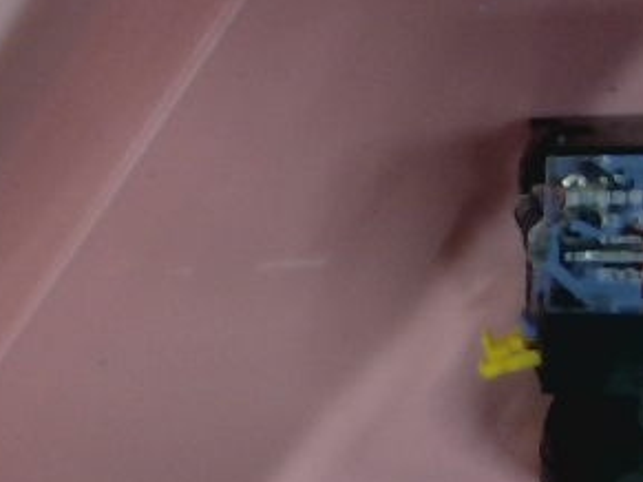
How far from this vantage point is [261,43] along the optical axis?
176 mm

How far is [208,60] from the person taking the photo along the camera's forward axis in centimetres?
17.8

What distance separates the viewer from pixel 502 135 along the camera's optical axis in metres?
0.178

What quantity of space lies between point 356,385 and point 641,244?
0.211ft

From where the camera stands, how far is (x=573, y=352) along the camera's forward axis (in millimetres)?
158

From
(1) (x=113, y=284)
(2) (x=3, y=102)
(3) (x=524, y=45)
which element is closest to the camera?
(2) (x=3, y=102)

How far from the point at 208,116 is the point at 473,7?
4.9cm

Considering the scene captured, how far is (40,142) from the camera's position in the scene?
155mm

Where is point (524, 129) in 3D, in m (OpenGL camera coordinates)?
(0.034, 0.019, -0.178)

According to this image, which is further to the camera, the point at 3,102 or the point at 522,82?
the point at 522,82

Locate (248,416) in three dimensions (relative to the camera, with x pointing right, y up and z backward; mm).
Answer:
(-14, -34, -200)

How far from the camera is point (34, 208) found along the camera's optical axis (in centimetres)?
17.9

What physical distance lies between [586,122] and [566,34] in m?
0.015

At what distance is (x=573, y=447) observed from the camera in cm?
16.4

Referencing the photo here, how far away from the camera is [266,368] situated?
197mm

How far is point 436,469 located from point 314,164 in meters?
0.064

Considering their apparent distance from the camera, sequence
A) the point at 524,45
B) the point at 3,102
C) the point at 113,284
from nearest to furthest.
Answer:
1. the point at 3,102
2. the point at 524,45
3. the point at 113,284

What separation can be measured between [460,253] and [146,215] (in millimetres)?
57

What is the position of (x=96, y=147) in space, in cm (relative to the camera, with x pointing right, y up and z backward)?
(-4.0, 1.7, -18.1)

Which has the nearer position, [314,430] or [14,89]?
[14,89]

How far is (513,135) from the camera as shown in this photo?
0.585ft

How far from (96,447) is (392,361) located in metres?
0.063
